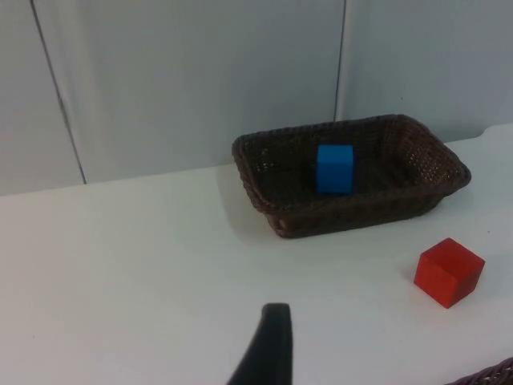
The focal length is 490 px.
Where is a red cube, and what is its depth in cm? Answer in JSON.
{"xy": [450, 269], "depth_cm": 53.6}
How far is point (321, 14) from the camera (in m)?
0.673
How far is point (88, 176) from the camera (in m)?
0.742
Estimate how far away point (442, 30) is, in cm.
73.3
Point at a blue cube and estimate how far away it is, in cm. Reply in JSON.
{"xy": [333, 156], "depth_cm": 67.2}
